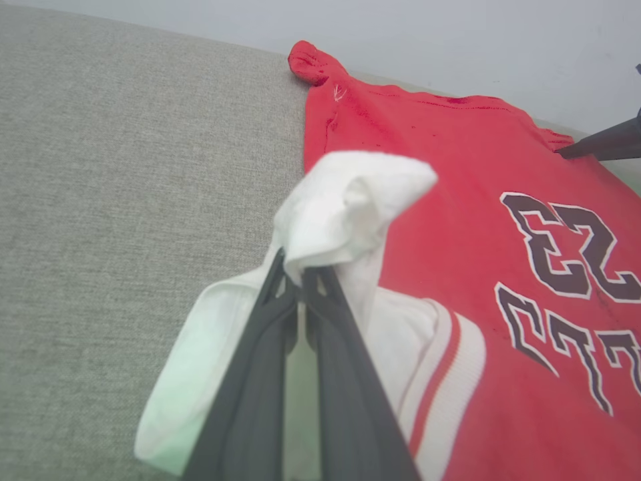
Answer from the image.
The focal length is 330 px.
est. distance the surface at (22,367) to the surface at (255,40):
49.0 cm
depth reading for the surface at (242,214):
16.7 cm
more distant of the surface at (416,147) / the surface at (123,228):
the surface at (416,147)
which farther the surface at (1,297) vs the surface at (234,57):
the surface at (234,57)
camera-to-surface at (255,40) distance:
46.3 cm
